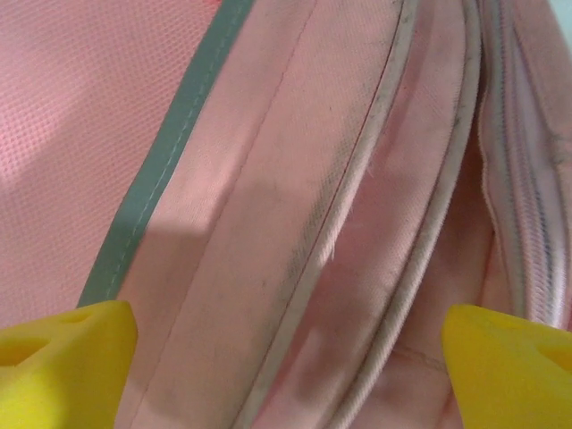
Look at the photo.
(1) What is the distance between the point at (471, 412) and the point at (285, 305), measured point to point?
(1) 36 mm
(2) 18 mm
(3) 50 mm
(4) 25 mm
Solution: 3
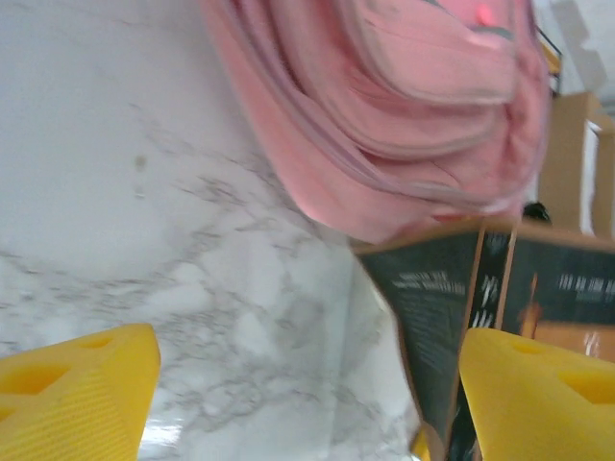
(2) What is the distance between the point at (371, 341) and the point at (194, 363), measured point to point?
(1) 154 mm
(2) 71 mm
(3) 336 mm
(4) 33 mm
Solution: 1
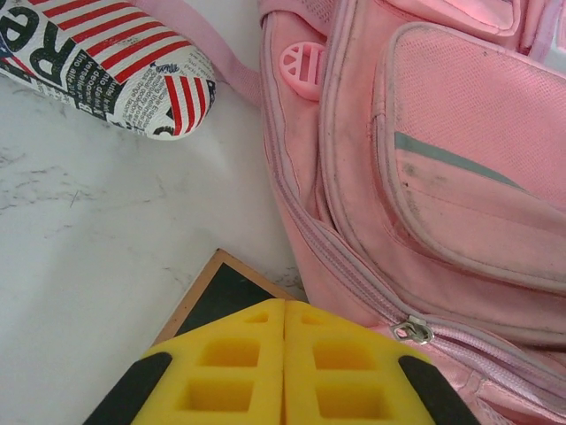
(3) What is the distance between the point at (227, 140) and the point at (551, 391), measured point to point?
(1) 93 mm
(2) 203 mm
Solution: 2
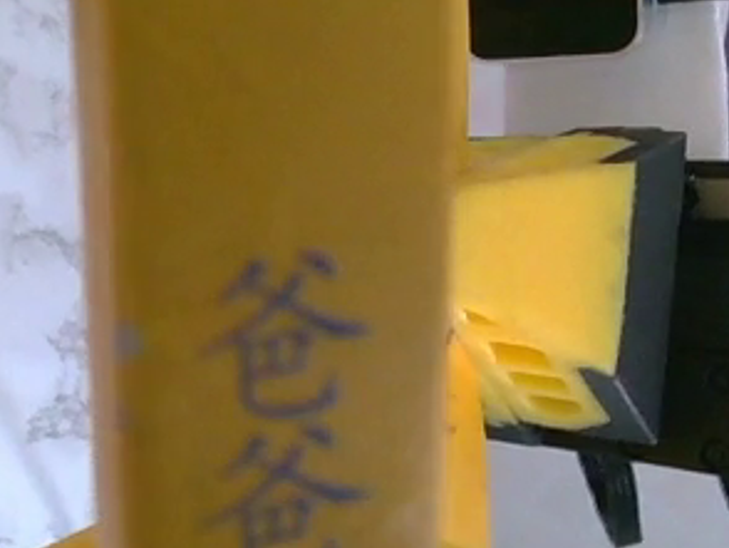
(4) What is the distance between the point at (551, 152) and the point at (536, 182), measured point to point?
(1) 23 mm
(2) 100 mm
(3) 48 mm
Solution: 1
